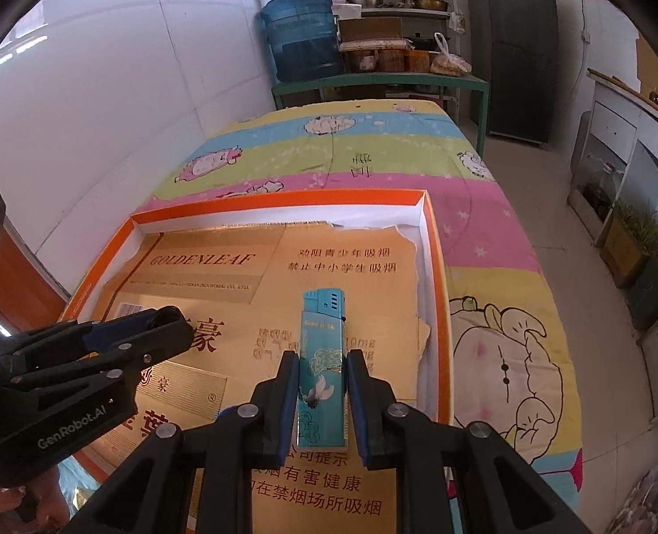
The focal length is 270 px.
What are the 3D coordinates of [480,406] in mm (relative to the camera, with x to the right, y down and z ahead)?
(79, 70, 110)

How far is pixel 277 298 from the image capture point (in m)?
0.170

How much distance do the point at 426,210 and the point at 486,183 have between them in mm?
131

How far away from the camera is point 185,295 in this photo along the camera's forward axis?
183mm

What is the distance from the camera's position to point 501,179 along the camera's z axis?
1175 mm

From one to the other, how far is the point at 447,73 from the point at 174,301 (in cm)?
108.8

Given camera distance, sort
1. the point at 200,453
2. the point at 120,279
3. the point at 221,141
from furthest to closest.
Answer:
the point at 221,141 → the point at 120,279 → the point at 200,453

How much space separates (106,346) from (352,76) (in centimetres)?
103.1

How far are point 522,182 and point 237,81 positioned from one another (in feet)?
4.643

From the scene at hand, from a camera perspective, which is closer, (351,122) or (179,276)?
(179,276)

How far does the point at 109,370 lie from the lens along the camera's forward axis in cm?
8.1

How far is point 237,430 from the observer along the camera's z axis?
0.064 metres

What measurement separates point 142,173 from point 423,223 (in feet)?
1.458

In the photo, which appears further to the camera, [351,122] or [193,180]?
[351,122]

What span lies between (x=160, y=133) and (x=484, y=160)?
158.3 centimetres

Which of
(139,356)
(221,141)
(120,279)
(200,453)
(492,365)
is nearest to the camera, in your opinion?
(200,453)

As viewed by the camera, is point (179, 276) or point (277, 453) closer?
point (277, 453)

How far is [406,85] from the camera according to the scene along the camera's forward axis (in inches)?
59.05

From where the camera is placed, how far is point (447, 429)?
67 millimetres

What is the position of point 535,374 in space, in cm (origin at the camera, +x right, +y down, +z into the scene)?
(11.9, 5.8, 11.3)

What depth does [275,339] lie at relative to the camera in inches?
5.90

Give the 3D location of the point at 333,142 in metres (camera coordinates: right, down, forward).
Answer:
(0.007, -0.173, 0.349)

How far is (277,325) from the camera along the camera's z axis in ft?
0.511
